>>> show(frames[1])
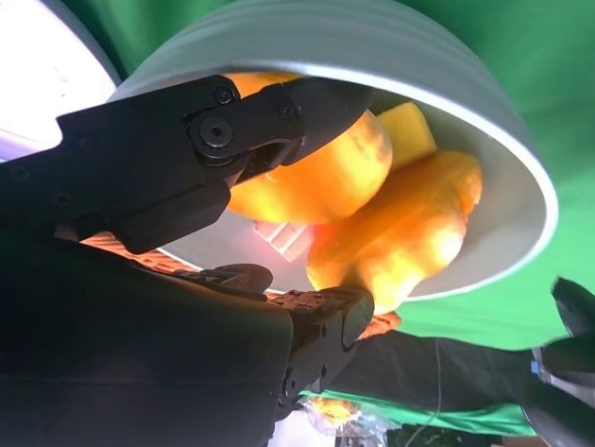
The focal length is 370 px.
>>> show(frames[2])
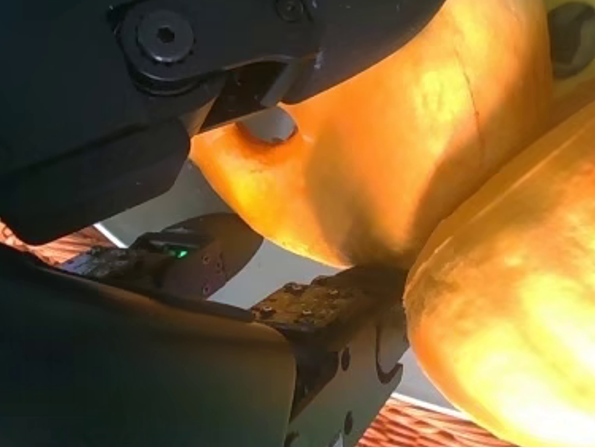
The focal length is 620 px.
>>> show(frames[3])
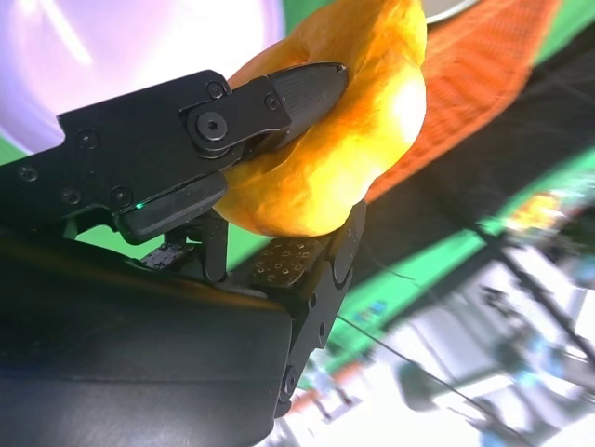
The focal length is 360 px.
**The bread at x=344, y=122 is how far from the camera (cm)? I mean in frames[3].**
about 10.1 centimetres

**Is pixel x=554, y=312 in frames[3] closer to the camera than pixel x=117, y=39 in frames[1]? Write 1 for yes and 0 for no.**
0

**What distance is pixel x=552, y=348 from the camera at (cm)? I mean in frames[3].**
about 138.6 centimetres

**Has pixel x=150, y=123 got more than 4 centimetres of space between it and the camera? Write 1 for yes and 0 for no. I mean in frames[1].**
1

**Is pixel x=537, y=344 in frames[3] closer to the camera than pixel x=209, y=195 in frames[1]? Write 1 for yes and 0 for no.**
0

